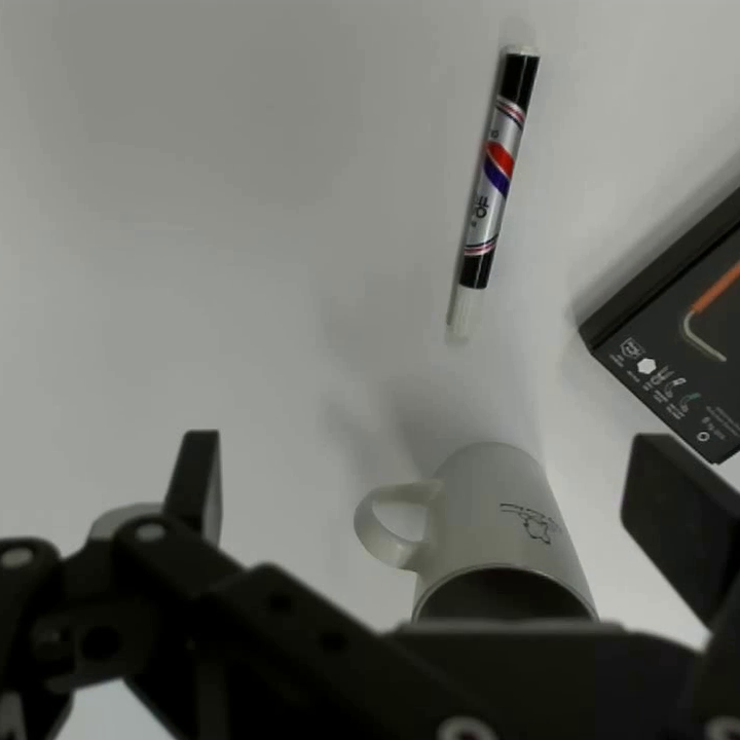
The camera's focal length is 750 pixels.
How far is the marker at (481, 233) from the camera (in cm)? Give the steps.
Actual size ≈ 14.6 cm
Opposite edges: (459, 338), (523, 46)
Size in the image = √((523 − 459)² + (338 − 46)²) = 299 px
Depth = focal length × actual size / size in the image = 750 × 14.6 / 299 = 36.6 cm
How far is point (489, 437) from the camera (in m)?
0.439
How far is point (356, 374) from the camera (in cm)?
44.1
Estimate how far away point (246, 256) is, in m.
0.426
